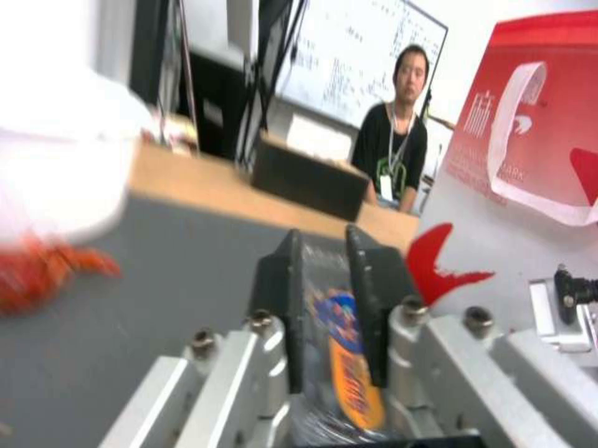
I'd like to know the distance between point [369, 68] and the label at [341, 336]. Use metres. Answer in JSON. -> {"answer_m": 2.559}
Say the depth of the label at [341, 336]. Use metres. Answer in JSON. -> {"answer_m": 0.297}
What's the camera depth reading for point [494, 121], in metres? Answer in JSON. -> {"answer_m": 0.350}
